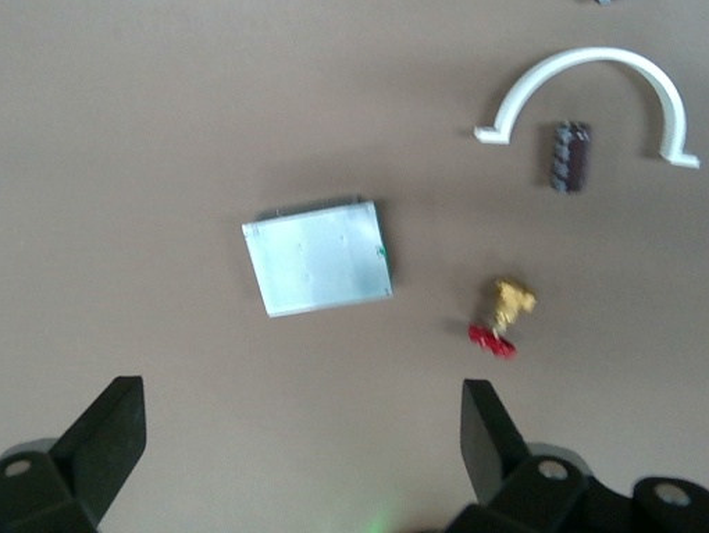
The true width of the grey metal plate at 319,260 is 0.128 metres.
